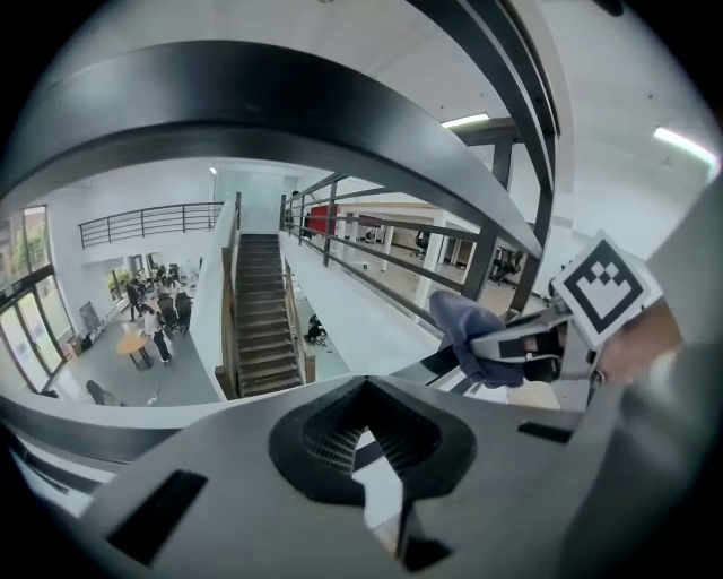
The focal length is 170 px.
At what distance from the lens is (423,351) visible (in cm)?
71.0

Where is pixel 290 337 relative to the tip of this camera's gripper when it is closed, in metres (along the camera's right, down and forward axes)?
(-1.670, 0.978, 3.491)

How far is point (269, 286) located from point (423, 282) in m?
4.094

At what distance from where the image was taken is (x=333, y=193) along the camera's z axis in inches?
57.15

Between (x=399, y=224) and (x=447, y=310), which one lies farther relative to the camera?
(x=399, y=224)

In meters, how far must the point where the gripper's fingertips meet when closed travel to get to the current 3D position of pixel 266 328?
4.095

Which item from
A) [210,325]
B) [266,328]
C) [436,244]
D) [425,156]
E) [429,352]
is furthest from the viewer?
[266,328]

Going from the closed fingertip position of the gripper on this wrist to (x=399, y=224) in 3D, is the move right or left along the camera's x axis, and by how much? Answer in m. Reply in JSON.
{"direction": "right", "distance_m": 0.159}

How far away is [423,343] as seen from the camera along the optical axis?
0.767m

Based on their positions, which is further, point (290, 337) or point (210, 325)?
point (290, 337)

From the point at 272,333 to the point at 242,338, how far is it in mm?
671

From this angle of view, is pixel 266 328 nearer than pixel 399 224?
No

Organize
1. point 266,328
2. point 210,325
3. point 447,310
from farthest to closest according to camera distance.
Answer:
point 266,328 > point 210,325 > point 447,310

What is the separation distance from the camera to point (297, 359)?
3.414 m

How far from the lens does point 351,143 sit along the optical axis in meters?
0.146

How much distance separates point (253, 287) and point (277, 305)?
78.4 centimetres

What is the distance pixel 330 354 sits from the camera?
14.548ft

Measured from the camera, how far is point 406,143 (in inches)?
5.87

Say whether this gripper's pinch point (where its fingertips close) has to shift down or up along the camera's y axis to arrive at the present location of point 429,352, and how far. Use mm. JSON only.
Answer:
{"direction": "down", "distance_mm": 212}

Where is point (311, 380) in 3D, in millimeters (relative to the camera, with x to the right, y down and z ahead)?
(-927, 1538, 2696)

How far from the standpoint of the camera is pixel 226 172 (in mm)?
4502

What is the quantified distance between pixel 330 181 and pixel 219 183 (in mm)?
6504

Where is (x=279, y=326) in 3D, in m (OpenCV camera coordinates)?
(-1.946, 0.789, 3.631)

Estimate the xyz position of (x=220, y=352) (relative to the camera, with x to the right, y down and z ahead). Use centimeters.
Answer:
(-232.1, 97.6, 219.3)

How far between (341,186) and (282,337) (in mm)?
5184

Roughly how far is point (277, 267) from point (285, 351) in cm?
229.6

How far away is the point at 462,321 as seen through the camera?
0.188 meters
